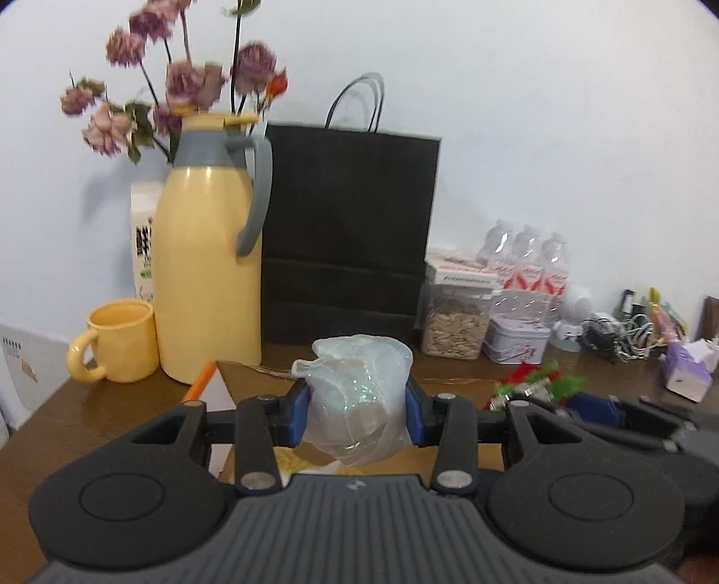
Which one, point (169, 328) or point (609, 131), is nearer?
point (169, 328)

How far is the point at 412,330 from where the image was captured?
0.51 metres

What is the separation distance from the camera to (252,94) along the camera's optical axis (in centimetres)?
35.2

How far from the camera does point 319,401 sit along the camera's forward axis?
126mm

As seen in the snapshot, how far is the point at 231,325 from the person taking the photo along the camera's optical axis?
362mm

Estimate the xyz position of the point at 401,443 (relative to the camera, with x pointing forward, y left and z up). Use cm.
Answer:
(12.8, -1.8, -5.9)

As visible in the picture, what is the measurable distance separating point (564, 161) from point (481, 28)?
30.9cm

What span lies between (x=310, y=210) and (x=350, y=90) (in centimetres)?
23.8

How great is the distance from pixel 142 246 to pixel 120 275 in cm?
28.1

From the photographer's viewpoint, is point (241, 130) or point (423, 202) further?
point (423, 202)

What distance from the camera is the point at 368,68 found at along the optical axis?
0.48m

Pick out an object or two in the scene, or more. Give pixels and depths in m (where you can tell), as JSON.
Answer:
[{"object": "open orange cardboard box", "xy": [205, 382], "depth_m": 0.262}, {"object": "black paper bag", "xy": [351, 234], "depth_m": 0.469}, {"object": "yellow thermos", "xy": [208, 279], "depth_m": 0.331}, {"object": "crumpled clear plastic bag", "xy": [357, 399]}, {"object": "yellow mug", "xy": [117, 341], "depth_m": 0.317}, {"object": "clip", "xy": [534, 386]}]

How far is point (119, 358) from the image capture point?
1.061ft

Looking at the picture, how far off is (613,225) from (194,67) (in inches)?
32.38

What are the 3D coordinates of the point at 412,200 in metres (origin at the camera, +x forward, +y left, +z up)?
(0.449, -0.077, 0.138)

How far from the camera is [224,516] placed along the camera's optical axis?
1.89 inches

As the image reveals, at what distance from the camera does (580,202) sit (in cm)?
56.2
